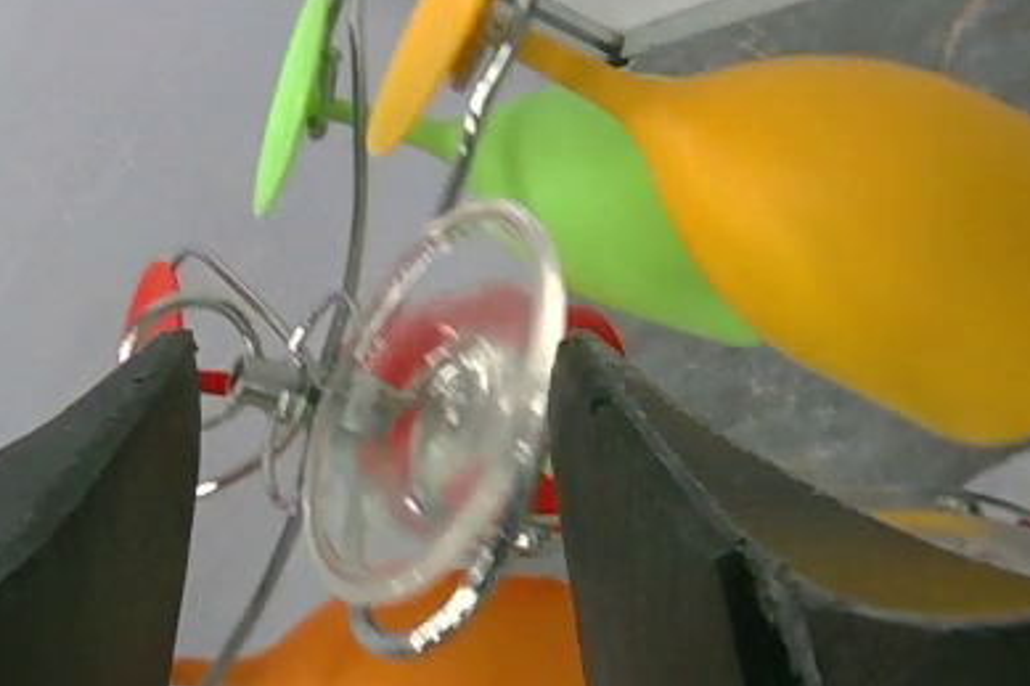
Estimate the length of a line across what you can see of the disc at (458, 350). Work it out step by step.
True span ≈ 6.5 cm
Edges: (375, 601), (507, 204)
Apparent span = sqrt((507 - 375)^2 + (601 - 204)^2) = 418 px
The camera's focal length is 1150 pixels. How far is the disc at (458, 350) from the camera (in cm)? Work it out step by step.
Depth = focal length * true span / apparent span = 1150 * 6.5 / 418 = 17.9 cm
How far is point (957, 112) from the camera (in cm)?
25.1
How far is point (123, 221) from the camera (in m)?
0.744
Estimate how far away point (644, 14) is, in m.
0.822
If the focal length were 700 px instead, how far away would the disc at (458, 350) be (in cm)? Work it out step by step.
Depth = focal length * true span / apparent span = 700 * 6.5 / 418 = 10.9 cm
